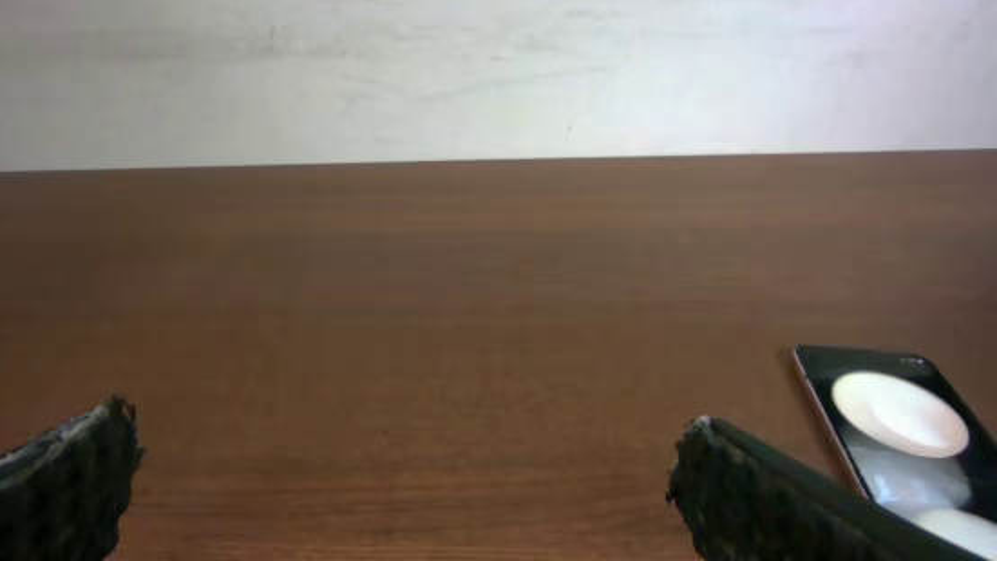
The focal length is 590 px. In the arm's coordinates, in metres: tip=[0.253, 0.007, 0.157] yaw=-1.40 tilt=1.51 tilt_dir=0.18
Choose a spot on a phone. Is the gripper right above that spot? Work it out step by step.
Phone: at (911, 437)
Spot straight below the gripper: below the image
Gap right in the image ≈ 0.236 m
Gap up in the image ≈ 0.138 m
Image right, in the arm's axes = (cos(yaw), sin(yaw)) = (cos(-1.40), sin(-1.40)) = (0.170, -0.985)
Image up, in the arm's axes = (-sin(yaw), cos(yaw)) = (0.985, 0.170)
Move = gap right · image right + gap up · image up = 0.236 · (0.170, -0.985) + 0.138 · (0.985, 0.170) = (0.176, -0.209) m
Target = tip + move = (0.253, 0.007) + (0.176, -0.209) = (0.429, -0.202) m
Length of the move = √(0.176² + (-0.209)²) = 0.273 m
Lined up (within 0.02 m)? 0.273 ≥ 0.02, so no
